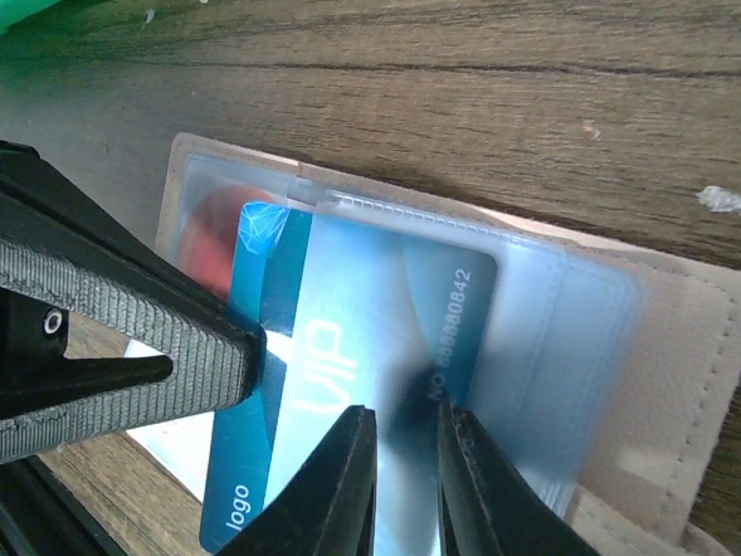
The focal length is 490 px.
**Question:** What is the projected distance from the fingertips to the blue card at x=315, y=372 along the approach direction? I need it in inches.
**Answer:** Looks like 0.6 inches.

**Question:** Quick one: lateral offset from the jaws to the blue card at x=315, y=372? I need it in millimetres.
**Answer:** 20 millimetres to the left.

